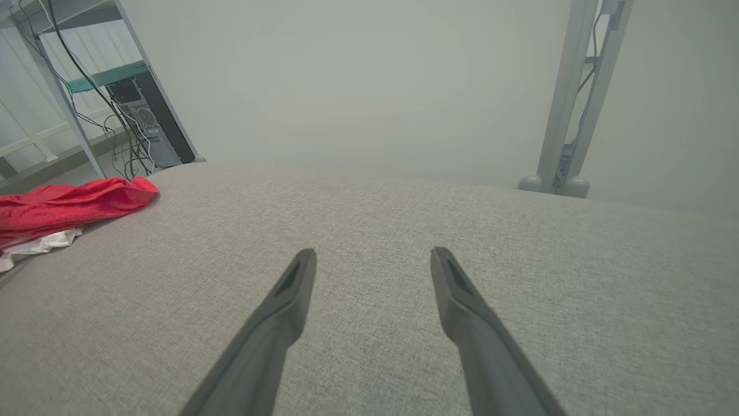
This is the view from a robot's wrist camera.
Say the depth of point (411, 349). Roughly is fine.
16 cm or so.
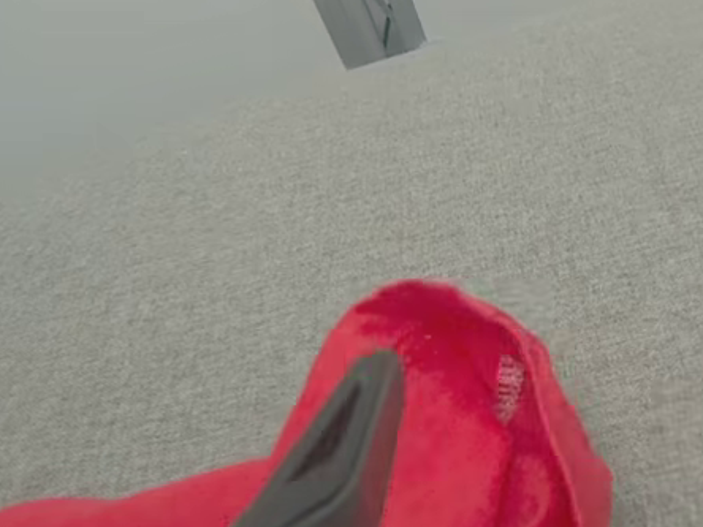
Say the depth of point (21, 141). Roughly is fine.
72 cm or so.
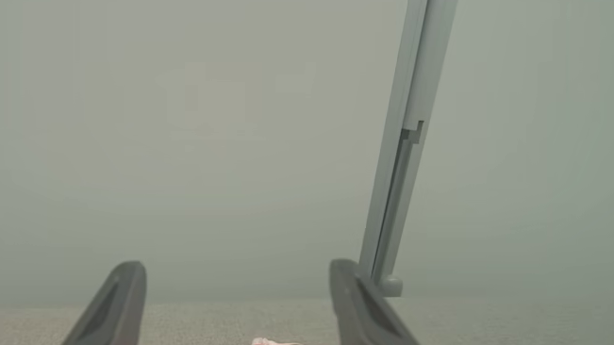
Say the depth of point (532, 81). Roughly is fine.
77 cm or so.
